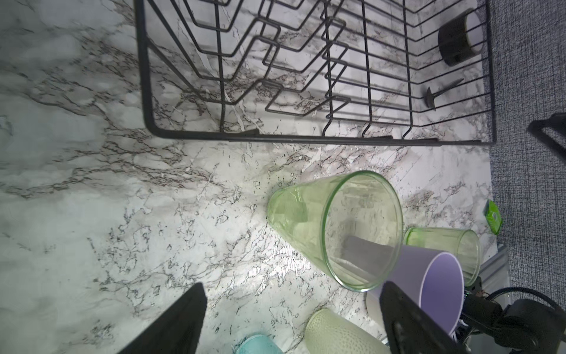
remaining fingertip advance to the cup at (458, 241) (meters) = 0.164
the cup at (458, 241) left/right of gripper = right
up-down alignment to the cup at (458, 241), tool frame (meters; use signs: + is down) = 0.123
